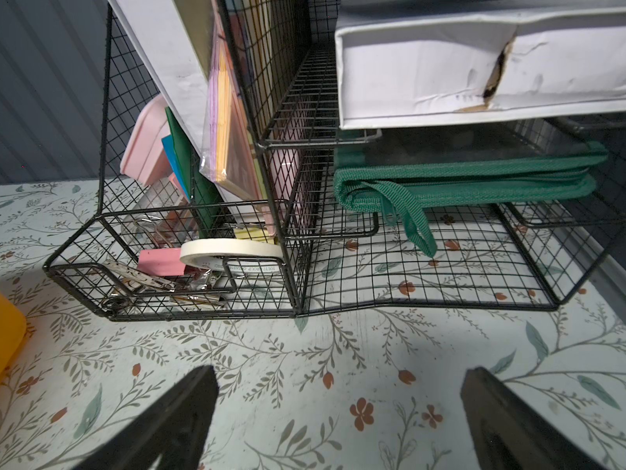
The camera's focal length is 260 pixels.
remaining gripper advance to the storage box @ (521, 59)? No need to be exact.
Roughly 8 cm
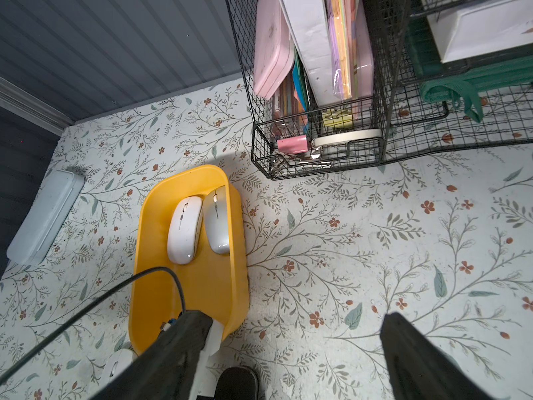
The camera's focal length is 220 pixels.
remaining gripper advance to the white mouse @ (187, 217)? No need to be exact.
Roughly 26 cm
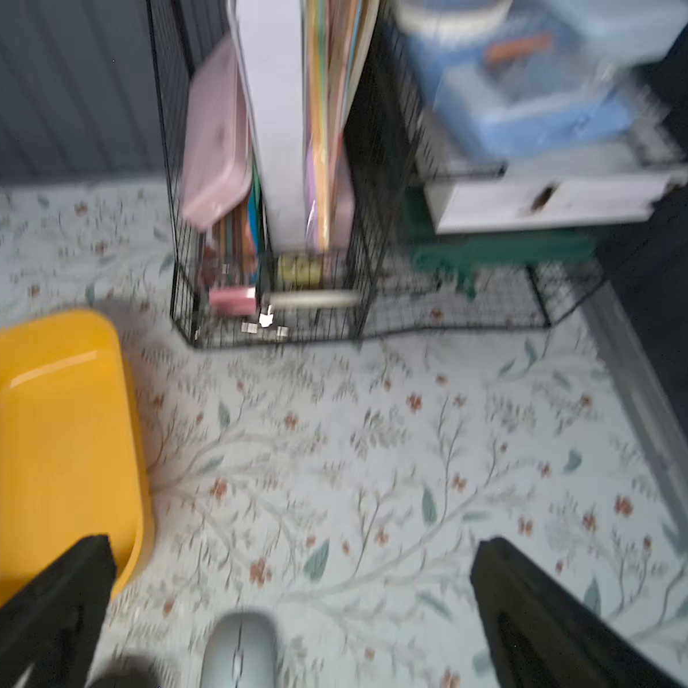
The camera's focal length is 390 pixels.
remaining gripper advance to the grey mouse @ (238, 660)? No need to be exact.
Roughly 10 cm
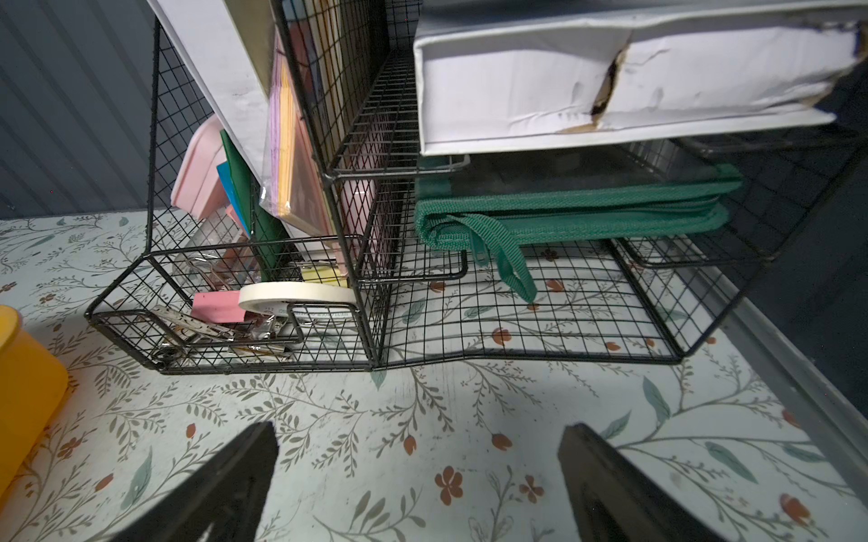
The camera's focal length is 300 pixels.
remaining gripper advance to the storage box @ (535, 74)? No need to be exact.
Roughly 8 cm
